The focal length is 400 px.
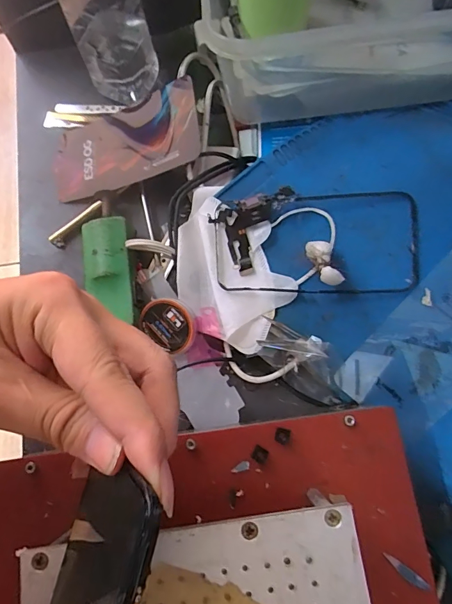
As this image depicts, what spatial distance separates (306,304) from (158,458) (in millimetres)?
209

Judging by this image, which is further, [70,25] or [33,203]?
[33,203]

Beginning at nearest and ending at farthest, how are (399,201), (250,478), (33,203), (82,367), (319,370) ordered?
(82,367) < (250,478) < (399,201) < (319,370) < (33,203)

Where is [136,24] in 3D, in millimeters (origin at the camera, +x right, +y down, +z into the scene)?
(-85, -263, 380)

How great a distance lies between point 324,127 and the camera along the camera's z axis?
32.2 cm

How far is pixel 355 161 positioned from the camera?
1.021ft

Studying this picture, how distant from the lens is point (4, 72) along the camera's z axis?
1.39 meters

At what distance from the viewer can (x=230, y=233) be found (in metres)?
0.33

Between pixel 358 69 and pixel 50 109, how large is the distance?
1.013 ft

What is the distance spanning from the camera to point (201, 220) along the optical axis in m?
0.33

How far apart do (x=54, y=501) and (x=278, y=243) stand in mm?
238

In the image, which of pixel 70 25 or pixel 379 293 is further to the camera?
pixel 70 25

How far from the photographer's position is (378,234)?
0.30 meters

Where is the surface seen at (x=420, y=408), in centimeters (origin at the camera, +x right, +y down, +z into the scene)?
(14.6, 7.9, 30.1)

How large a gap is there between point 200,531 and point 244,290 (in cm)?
18.0

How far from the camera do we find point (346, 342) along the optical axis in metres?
0.32

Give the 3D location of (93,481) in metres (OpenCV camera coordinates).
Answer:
(-0.085, 0.114, 0.257)

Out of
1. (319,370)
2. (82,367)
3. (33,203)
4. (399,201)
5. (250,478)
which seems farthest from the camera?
(33,203)

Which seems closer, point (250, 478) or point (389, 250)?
point (250, 478)

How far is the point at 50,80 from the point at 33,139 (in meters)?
0.07

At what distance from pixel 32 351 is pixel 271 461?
0.16m

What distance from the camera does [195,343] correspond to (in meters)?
0.34

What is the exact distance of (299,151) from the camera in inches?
12.70
